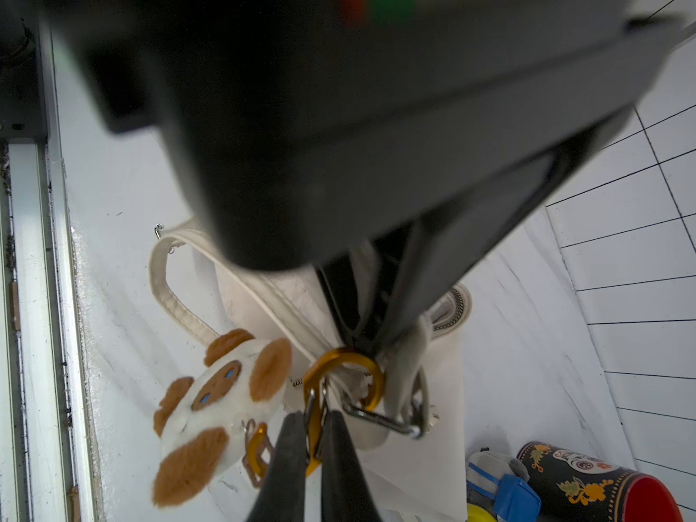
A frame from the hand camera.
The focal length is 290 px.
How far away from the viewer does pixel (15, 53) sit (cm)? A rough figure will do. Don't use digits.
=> twenty-five centimetres
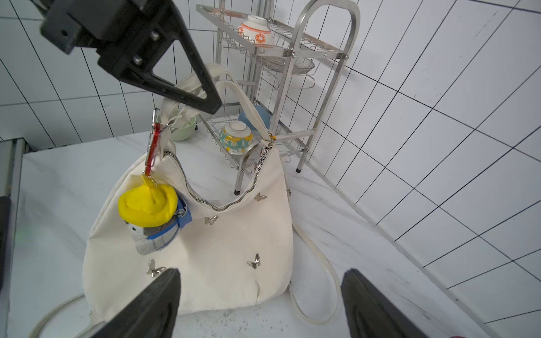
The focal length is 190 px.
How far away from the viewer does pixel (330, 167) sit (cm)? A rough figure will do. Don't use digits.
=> sixty-five centimetres
